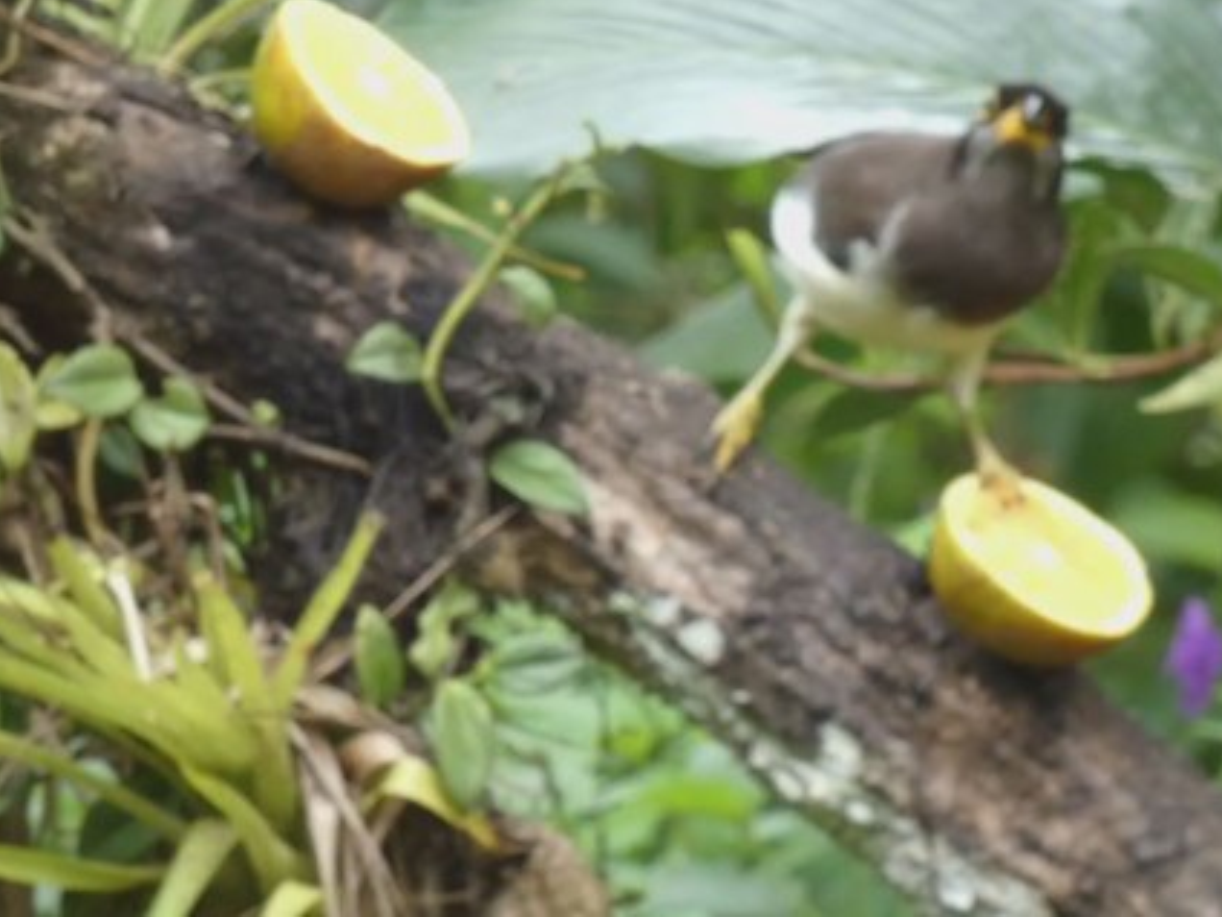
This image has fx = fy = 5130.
- The yellow citrus half at column 1033, row 572 less wide than 5 cm?
- No.
- Can you tell whether the green grass blade at column 249, row 699 is broader than 2.8 cm?
- No.
